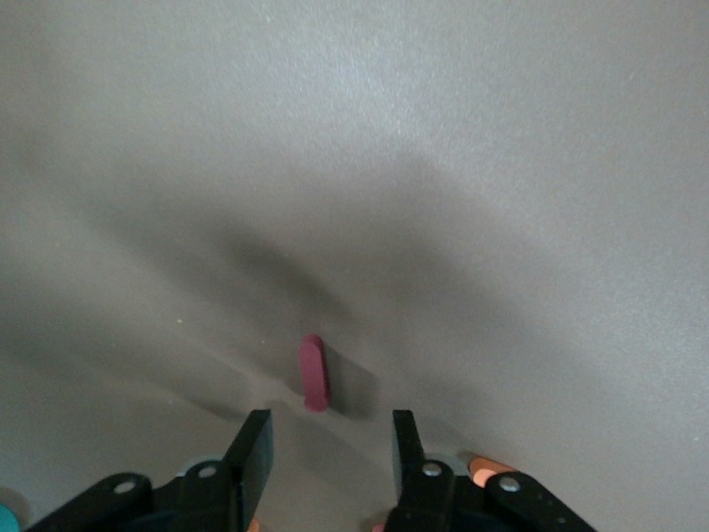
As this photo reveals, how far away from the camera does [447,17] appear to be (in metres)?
0.133

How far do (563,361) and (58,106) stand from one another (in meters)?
0.198

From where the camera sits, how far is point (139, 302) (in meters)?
0.156

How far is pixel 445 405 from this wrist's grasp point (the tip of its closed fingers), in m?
0.046

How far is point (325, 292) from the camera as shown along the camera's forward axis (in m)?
0.156

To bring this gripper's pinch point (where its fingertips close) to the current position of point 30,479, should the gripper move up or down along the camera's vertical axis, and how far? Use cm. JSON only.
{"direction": "down", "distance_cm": 2.3}

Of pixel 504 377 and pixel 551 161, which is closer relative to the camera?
pixel 551 161

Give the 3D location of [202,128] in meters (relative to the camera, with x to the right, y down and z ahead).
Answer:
(-0.051, -0.047, 0.140)

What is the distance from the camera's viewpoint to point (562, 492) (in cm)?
17.8

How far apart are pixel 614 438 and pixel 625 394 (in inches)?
0.79

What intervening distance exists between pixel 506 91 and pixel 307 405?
13.0cm

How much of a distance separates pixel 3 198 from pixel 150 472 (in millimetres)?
117

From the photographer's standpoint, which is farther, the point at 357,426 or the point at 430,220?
the point at 357,426

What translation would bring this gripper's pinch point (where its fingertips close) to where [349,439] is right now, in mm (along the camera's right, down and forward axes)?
(7, 5, 7)

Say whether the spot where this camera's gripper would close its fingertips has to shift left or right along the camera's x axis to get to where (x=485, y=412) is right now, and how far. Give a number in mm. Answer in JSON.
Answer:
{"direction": "right", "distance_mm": 61}

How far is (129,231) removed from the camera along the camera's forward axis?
0.489ft

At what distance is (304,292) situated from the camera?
15.6cm

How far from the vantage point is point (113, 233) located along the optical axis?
0.149 meters

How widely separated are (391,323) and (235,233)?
0.065 m

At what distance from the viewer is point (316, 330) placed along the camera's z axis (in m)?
0.159

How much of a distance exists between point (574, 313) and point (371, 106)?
10.4 centimetres

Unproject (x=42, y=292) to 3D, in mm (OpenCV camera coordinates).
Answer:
(-115, 8, 155)

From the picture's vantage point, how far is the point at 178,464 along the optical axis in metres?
0.174

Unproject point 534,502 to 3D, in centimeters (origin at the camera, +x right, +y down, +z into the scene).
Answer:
(4.2, 5.4, 10.0)

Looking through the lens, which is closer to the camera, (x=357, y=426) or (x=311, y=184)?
(x=311, y=184)
